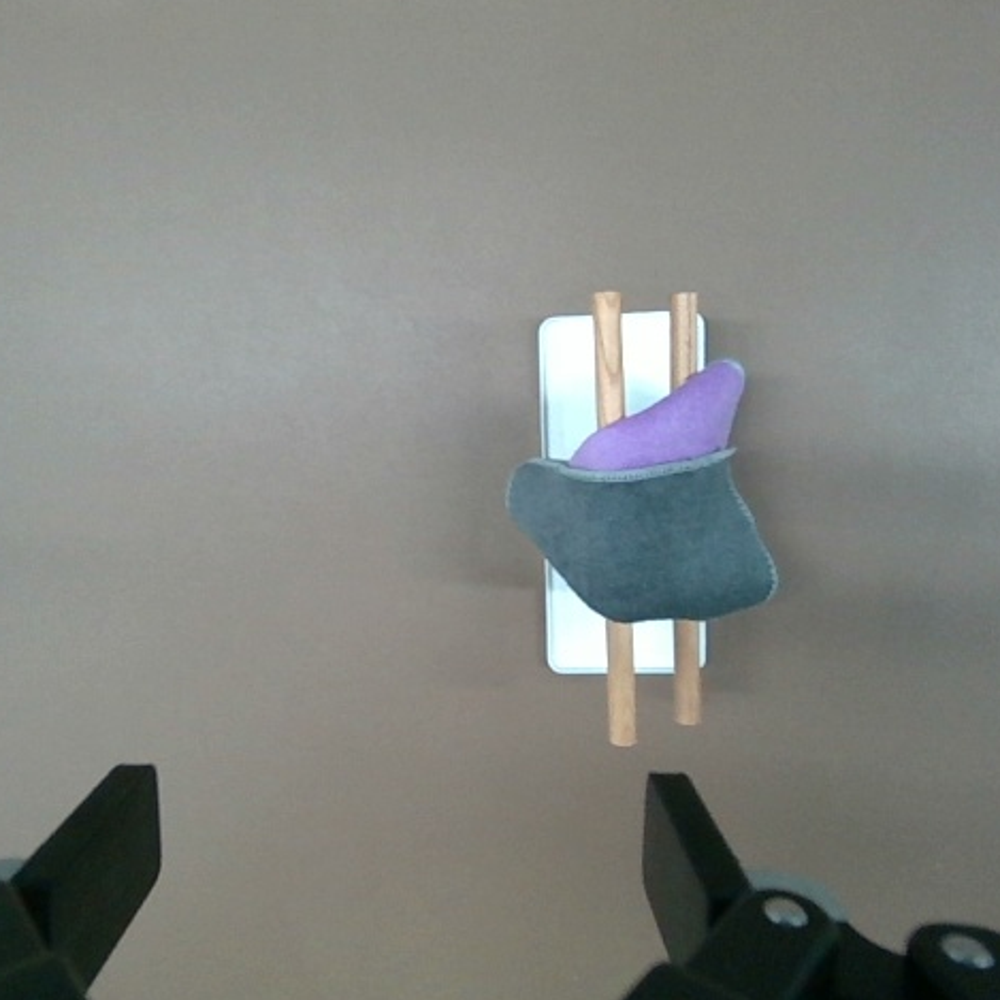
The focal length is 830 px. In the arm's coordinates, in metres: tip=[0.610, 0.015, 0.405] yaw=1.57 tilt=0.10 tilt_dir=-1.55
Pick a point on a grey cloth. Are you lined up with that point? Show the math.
Grey cloth: pixel (659, 540)
Going straight down, the gripper lands at: (501, 542)
Error right in the picture ≈ 0.089 m
Error up in the picture ≈ 0.019 m
Picture right, in the arm's axes = (cos(yaw), sin(yaw)) = (cos(1.57), sin(1.57)) = (0.001, 1.000)
Picture up, in the arm's axes = (-sin(yaw), cos(yaw)) = (-1.000, 0.001)
Move = error right · picture right + error up · picture up = 0.089 · (0.001, 1.000) + 0.019 · (-1.000, 0.001) = (-0.019, 0.089) m
Goal = tip + move = (0.610, 0.015) + (-0.019, 0.089) = (0.591, 0.104) m
Distance to move = √((-0.019)² + 0.089²) = 0.091 m
Lined up (within 0.02 m)? 0.091 ≥ 0.02, so no
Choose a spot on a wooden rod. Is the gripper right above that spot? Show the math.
Wooden rod: pixel (604, 303)
Going straight down, the gripper lands at: (501, 542)
Error right in the picture ≈ 0.061 m
Error up in the picture ≈ 0.140 m
Picture right, in the arm's axes = (cos(yaw), sin(yaw)) = (cos(1.57), sin(1.57)) = (0.001, 1.000)
Picture up, in the arm's axes = (-sin(yaw), cos(yaw)) = (-1.000, 0.001)
Move = error right · picture right + error up · picture up = 0.061 · (0.001, 1.000) + 0.140 · (-1.000, 0.001) = (-0.140, 0.061) m
Goal = tip + move = (0.610, 0.015) + (-0.140, 0.061) = (0.470, 0.076) m
Distance to move = √((-0.140)² + 0.061²) = 0.153 m
Lined up (within 0.02 m)? 0.153 ≥ 0.02, so no
